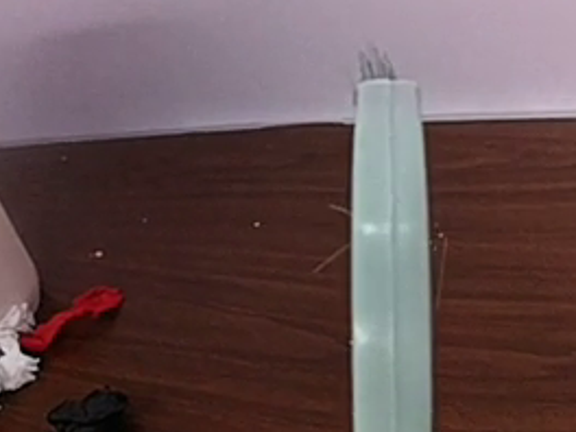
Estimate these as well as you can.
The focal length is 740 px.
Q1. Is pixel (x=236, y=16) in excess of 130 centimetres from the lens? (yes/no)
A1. No

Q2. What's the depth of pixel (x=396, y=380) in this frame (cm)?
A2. About 8.6 centimetres.

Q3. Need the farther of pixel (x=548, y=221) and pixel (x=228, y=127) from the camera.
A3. Pixel (x=228, y=127) sits farther back.

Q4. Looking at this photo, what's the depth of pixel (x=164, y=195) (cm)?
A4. Close to 63.3 centimetres.

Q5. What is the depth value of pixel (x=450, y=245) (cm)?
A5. 46.5 centimetres, roughly.

